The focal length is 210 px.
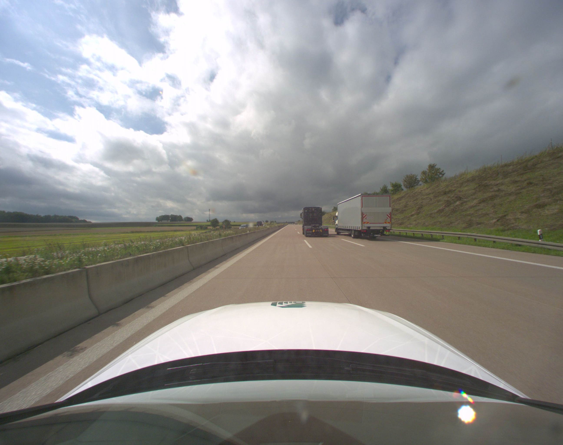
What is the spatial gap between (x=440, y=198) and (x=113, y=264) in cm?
3740

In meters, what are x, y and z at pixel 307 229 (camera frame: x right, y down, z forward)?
(2.29, 0.85, 21.75)

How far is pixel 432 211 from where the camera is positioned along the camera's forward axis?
2853 cm

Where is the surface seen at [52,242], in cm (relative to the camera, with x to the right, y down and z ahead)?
(-546, 50, 494)

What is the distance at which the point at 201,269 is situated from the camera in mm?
6970

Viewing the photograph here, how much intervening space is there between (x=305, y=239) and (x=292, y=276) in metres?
13.5

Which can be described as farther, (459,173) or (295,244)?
(459,173)

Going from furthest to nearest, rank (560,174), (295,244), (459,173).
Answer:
1. (459,173)
2. (560,174)
3. (295,244)

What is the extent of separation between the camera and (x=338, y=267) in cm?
717

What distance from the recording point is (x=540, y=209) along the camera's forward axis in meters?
15.5

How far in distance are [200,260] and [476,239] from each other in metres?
17.1

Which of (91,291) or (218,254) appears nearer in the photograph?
(91,291)

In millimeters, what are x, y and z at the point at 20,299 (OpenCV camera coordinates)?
(-3429, 999, 2732)

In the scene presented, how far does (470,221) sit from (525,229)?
224 inches

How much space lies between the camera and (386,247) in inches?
501

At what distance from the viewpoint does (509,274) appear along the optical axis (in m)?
5.95

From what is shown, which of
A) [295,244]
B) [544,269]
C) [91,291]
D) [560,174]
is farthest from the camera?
[560,174]

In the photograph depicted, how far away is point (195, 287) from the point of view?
5.12 m

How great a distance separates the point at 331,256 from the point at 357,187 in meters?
9.35

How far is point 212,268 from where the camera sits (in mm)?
7366

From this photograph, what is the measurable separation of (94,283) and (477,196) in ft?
107

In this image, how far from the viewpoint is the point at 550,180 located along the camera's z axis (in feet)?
58.8

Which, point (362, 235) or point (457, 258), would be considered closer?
point (457, 258)
